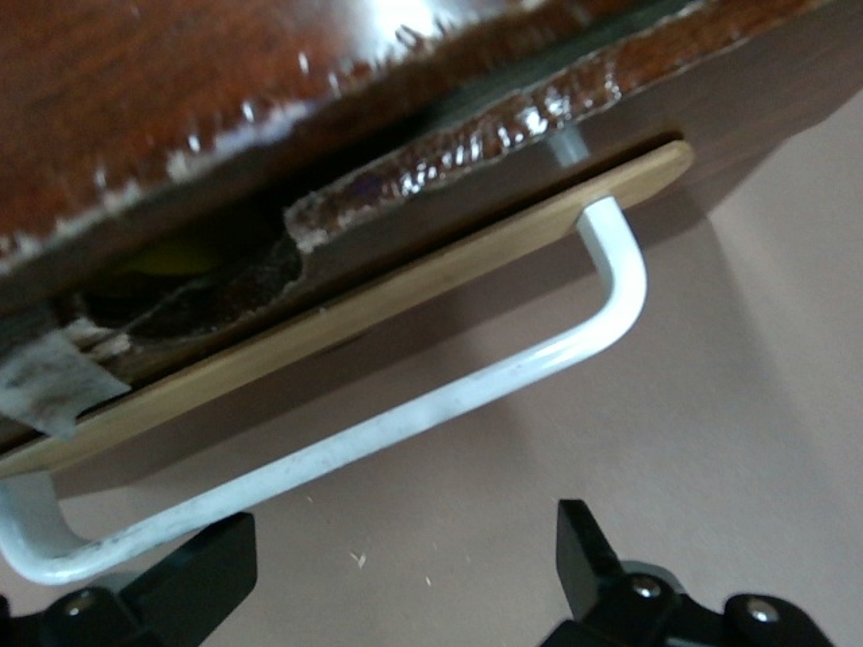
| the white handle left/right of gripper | left |
